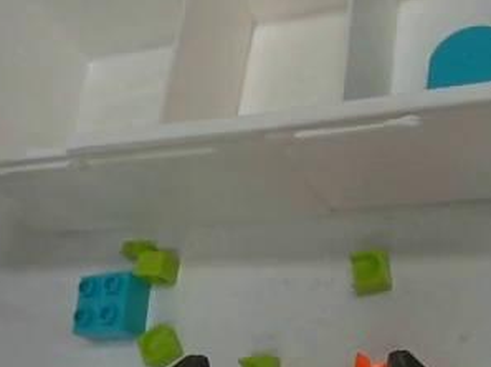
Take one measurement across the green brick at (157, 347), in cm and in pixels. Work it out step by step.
Actual size: about 2.0 cm
Opposite edges: (140, 356), (177, 338)
Apparent size = sqrt((177 - 140)^2 + (356 - 338)^2) = 41 px
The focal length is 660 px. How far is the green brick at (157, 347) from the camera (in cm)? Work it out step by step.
Depth = focal length * actual size / apparent size = 660 * 2.0 / 41 = 32.2 cm
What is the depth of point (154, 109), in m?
0.39
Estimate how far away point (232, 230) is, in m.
0.34
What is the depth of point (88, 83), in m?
0.42
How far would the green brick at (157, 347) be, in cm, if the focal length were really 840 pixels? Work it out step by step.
Depth = focal length * actual size / apparent size = 840 * 2.0 / 41 = 41.0 cm
